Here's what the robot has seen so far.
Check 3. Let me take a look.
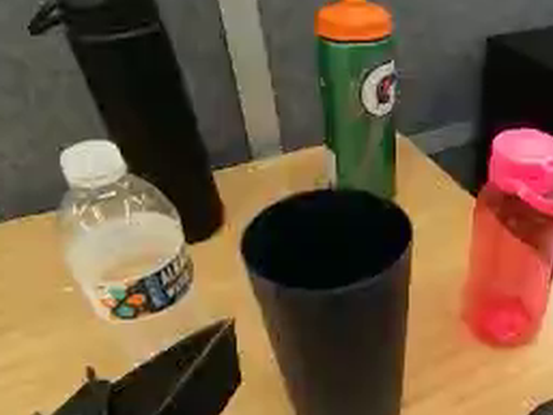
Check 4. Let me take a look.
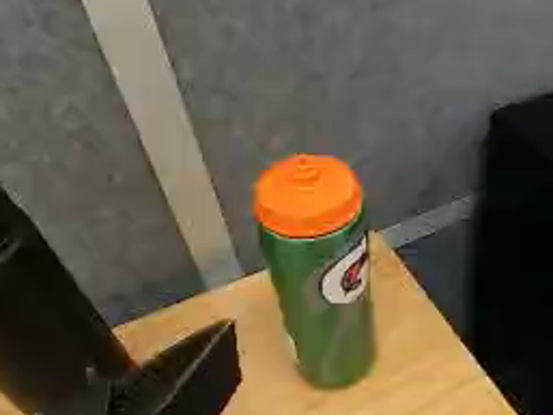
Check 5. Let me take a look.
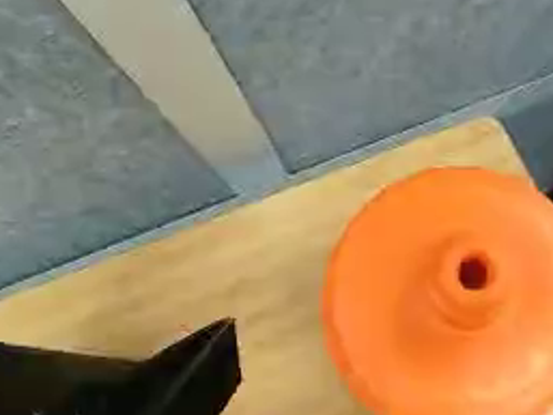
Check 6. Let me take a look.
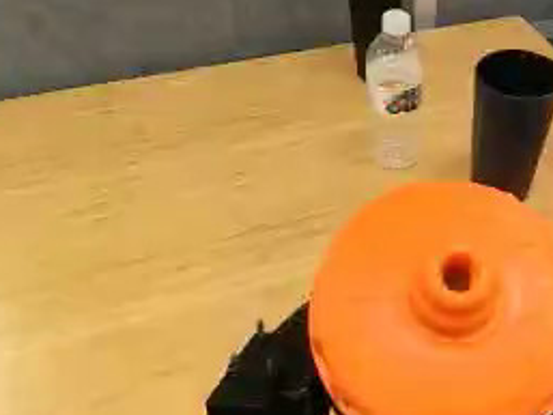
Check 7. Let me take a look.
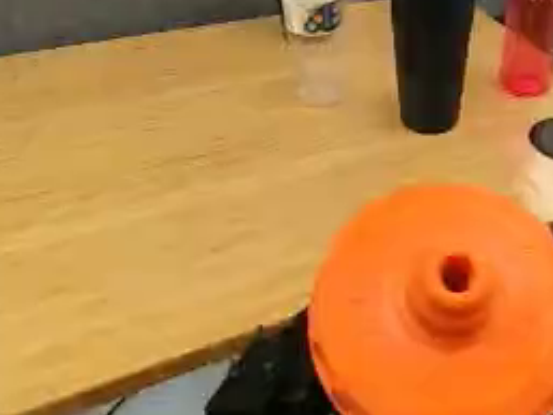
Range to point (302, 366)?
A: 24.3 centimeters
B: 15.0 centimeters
B: 15.0 centimeters
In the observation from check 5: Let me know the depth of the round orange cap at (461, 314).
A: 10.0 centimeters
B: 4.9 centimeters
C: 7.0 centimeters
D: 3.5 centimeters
A: 10.0 centimeters
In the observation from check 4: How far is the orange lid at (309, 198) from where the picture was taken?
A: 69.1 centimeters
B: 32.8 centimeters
B: 32.8 centimeters
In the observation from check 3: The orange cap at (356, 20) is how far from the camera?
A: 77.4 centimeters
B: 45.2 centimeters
B: 45.2 centimeters
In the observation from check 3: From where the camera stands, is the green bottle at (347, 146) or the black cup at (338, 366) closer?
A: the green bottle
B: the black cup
B: the black cup
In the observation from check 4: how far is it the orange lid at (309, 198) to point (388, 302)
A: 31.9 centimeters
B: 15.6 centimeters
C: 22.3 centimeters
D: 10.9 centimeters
C: 22.3 centimeters
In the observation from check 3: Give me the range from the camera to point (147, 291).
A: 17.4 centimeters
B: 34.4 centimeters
B: 34.4 centimeters
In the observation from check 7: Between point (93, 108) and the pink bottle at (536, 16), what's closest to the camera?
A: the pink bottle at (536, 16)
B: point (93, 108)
A: the pink bottle at (536, 16)
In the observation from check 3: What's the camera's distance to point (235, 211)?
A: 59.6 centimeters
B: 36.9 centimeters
A: 59.6 centimeters
